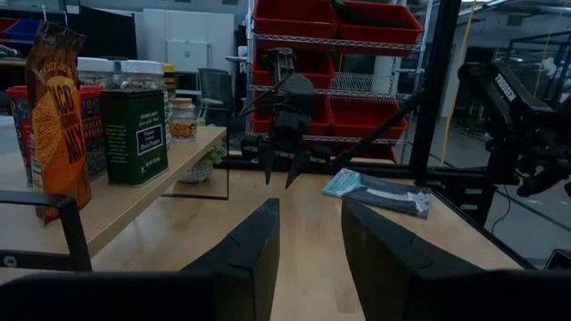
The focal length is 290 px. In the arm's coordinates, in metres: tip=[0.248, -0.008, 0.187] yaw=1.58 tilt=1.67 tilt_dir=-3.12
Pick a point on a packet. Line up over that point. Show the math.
Packet: pixel (60, 177)
Going straight down, the gripper lands: below the picture
Error right in the picture ≈ -0.160 m
Error up in the picture ≈ 0.078 m
Picture right, in the arm's axes = (cos(yaw), sin(yaw)) = (cos(1.58), sin(1.58)) = (-0.009, 1.000)
Picture up, in the arm's axes = (-sin(yaw), cos(yaw)) = (-1.000, -0.009)
Move = error right × picture right + error up × picture up = -0.160 × (-0.009, 1.000) + 0.078 × (-1.000, -0.009) = (-0.077, -0.161) m
Target = tip + move = (0.248, -0.008) + (-0.077, -0.161) = (0.171, -0.169) m
Length of the move = √((-0.077)² + (-0.161)²) = 0.178 m
Lined up to begin with (within 0.02 m)? 0.178 ≥ 0.02, so no
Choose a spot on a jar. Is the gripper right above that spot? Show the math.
Jar: pixel (183, 120)
Going straight down, the gripper lands: below the picture
Error right in the picture ≈ -0.158 m
Error up in the picture ≈ 0.302 m
Picture right, in the arm's axes = (cos(yaw), sin(yaw)) = (cos(1.58), sin(1.58)) = (-0.009, 1.000)
Picture up, in the arm's axes = (-sin(yaw), cos(yaw)) = (-1.000, -0.009)
Move = error right × picture right + error up × picture up = -0.158 × (-0.009, 1.000) + 0.302 × (-1.000, -0.009) = (-0.301, -0.161) m
Target = tip + move = (0.248, -0.008) + (-0.301, -0.161) = (-0.053, -0.169) m
Length of the move = √((-0.301)² + (-0.161)²) = 0.341 m
Lined up (within 0.02 m)? 0.341 ≥ 0.02, so no
